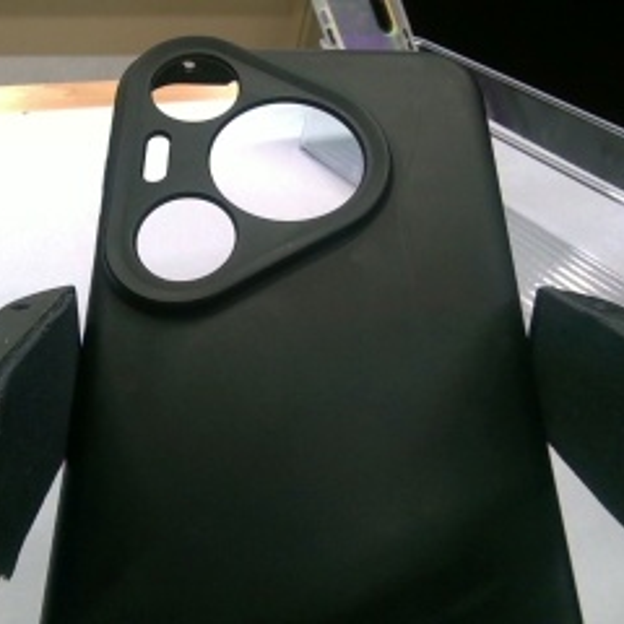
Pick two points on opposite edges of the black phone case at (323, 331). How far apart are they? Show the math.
Physical size: about 6.8 cm
Endpoints: (87, 331), (523, 331)
Size in pixels = 523 - 87 = 436 px
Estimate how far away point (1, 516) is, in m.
0.065
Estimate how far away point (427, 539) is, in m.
0.073
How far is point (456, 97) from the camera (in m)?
0.108
